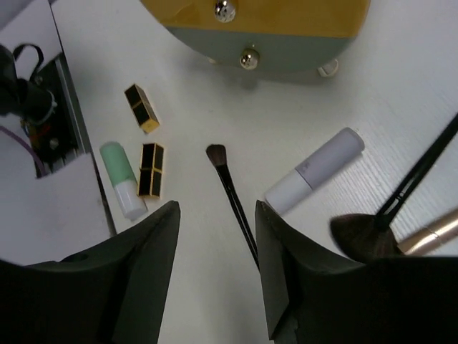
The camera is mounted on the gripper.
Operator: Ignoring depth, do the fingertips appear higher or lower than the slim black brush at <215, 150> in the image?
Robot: In the image, the fingertips appear lower than the slim black brush at <215, 150>.
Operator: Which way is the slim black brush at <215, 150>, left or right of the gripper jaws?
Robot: The answer is left.
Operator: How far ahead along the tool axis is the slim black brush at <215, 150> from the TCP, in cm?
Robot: 17.2 centimetres along the approach axis.
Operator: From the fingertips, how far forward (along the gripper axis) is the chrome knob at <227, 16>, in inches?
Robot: Approximately 7.1 inches.
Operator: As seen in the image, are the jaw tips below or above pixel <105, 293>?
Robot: The jaw tips appear above pixel <105, 293> in the image.
